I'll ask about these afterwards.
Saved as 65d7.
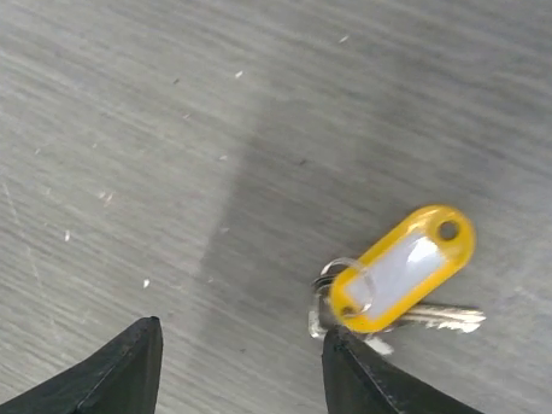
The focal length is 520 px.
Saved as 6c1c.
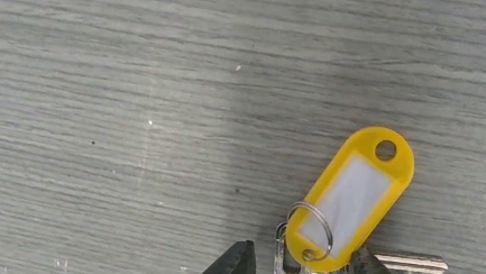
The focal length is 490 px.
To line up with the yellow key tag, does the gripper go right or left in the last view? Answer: right
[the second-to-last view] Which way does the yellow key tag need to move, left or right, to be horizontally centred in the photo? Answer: left
